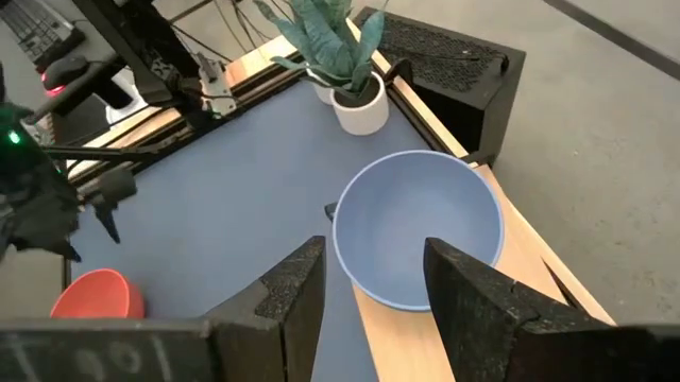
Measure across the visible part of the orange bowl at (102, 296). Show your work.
Real span ~ 13.2 cm
Edges: (62, 293), (139, 293)
Span in pixels = 139 - 62 = 77 px
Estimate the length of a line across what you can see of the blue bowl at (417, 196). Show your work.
Real span ~ 14.6 cm
Edges: (346, 273), (483, 179)
Span in pixels = sqrt((483 - 346)**2 + (273 - 179)**2) = 166 px
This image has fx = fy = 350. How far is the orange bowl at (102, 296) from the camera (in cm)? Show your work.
Distance from the camera = focal length * real span / span in pixels = 350 * 13.2 / 77 = 60.0 cm
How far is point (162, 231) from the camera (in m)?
0.692
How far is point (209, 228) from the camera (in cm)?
66.9
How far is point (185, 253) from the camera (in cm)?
65.5
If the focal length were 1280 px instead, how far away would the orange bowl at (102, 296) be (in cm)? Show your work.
Distance from the camera = focal length * real span / span in pixels = 1280 * 13.2 / 77 = 219.4 cm
